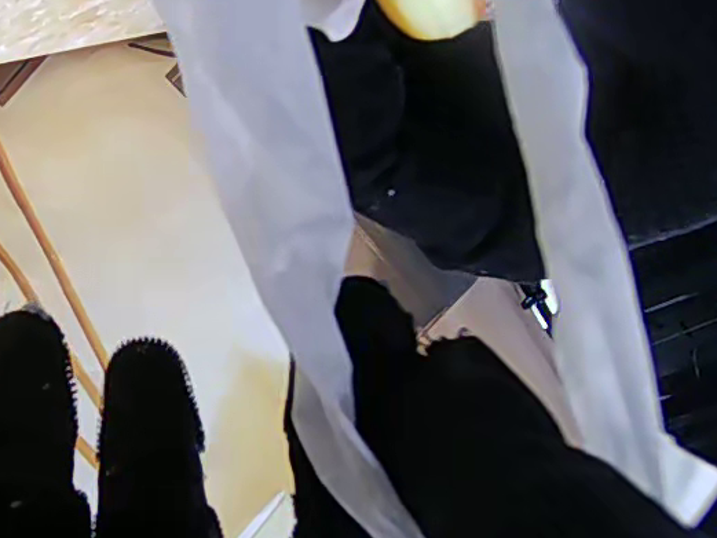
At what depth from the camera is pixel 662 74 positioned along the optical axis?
0.504ft

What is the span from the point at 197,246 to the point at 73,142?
0.477 ft

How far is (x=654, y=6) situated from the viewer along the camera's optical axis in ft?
0.48

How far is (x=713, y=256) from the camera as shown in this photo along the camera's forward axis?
3.49 m

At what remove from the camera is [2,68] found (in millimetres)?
611

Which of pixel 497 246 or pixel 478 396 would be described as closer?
pixel 478 396

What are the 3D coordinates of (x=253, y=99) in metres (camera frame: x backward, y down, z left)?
(-0.091, -0.020, 0.013)

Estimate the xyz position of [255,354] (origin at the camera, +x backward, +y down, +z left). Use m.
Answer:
(-0.672, 0.077, 0.094)

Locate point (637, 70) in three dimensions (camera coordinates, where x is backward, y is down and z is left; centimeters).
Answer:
(-15.4, -3.6, -4.9)

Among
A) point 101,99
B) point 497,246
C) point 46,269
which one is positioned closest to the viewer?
point 497,246

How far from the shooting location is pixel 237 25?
91 mm

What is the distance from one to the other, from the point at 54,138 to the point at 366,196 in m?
0.54

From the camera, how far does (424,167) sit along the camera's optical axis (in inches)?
6.54

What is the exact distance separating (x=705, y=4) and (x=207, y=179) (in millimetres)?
628

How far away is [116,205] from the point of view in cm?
64.3

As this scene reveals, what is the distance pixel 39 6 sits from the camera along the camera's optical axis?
553 mm

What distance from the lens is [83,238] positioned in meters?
0.60

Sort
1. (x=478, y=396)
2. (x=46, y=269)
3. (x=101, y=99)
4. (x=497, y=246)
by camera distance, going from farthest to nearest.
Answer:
(x=101, y=99) > (x=46, y=269) > (x=497, y=246) > (x=478, y=396)

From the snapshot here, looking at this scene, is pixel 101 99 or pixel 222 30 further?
pixel 101 99

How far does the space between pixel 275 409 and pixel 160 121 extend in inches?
11.96

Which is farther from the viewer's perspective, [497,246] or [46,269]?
[46,269]

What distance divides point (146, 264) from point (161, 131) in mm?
158

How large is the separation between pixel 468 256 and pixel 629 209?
3.4 cm
